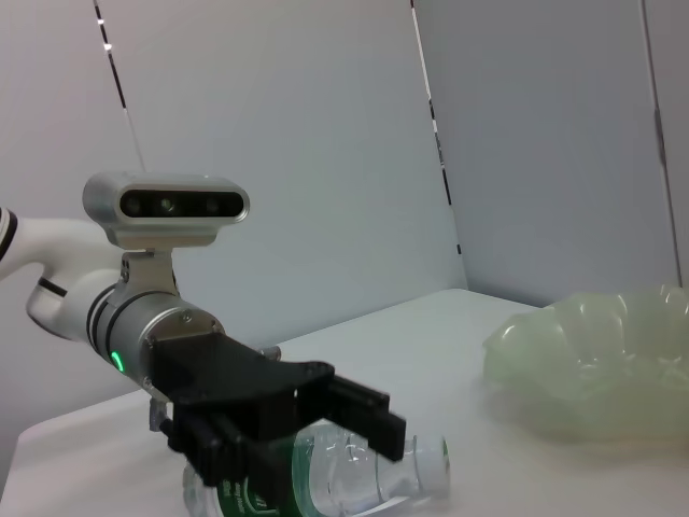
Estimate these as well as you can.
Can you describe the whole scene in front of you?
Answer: A white robot arm with a black gripper and a silver camera mounted on it reaches over a white table. A clear bottle with a green label lies on its side beneath the gripper, and a pale green dish with a wavy rim sits on the right. Plain grey-white panels stand behind the table.
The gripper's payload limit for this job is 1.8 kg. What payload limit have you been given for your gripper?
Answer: 1.8 kg
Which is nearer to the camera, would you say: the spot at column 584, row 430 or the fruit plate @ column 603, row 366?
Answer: the spot at column 584, row 430
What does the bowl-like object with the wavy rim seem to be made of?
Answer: It seems to be made of translucent pale green plastic or glass.
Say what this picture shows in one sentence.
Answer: A robot arm holds its black gripper over a clear bottle lying on a white table, with a pale green wavy dish off to the right.
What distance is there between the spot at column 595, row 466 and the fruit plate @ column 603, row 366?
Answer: 5.8 in
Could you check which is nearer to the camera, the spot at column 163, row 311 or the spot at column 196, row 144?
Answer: the spot at column 163, row 311
